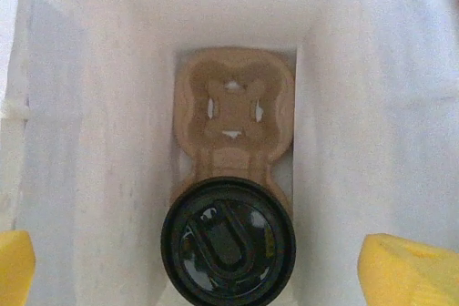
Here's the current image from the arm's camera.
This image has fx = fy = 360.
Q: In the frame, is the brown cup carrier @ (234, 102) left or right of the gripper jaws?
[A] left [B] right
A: B
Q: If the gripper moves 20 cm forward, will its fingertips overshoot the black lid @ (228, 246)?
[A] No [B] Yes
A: B
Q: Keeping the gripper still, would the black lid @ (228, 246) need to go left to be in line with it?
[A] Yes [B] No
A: A
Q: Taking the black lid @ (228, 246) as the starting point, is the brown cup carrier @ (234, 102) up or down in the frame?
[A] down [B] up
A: B
